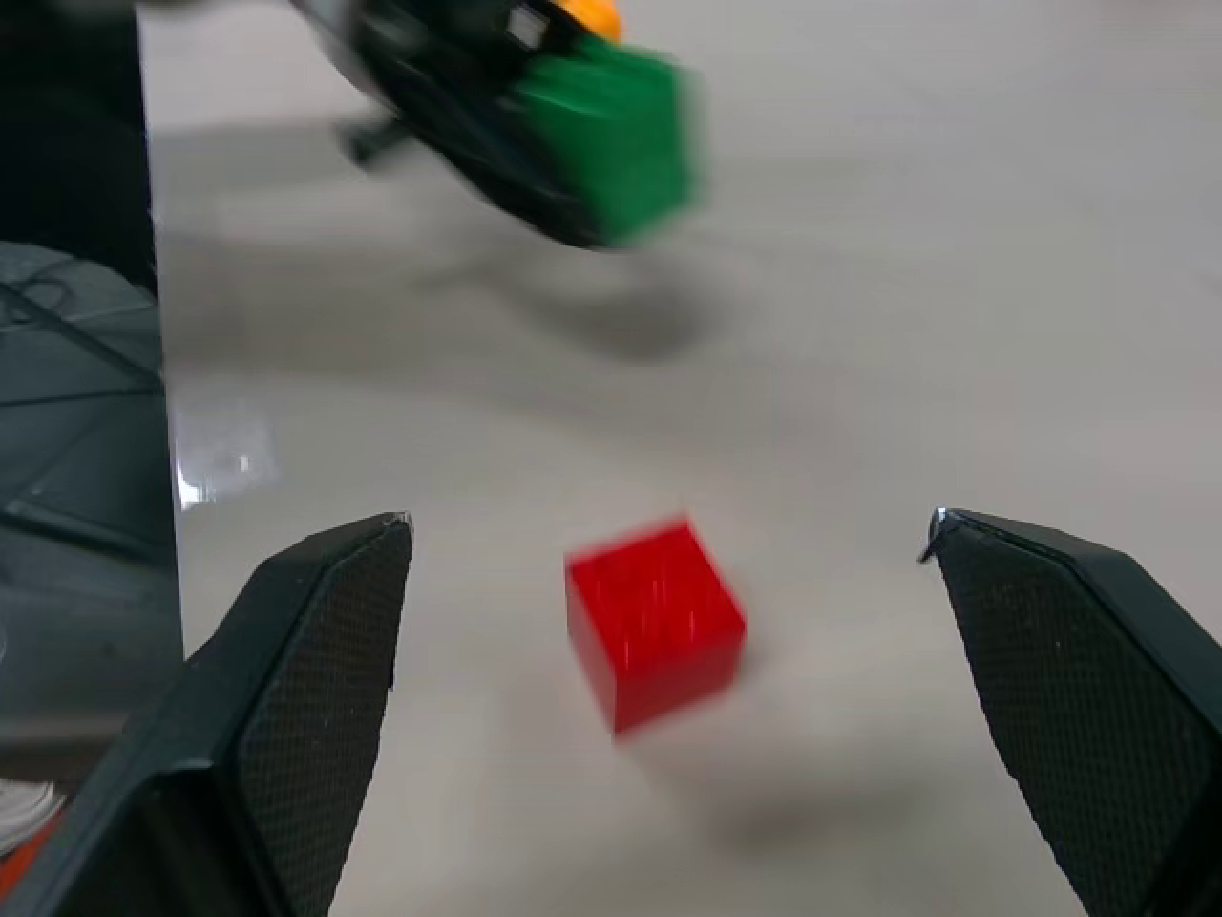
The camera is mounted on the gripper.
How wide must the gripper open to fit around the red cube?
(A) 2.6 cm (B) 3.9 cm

(B) 3.9 cm

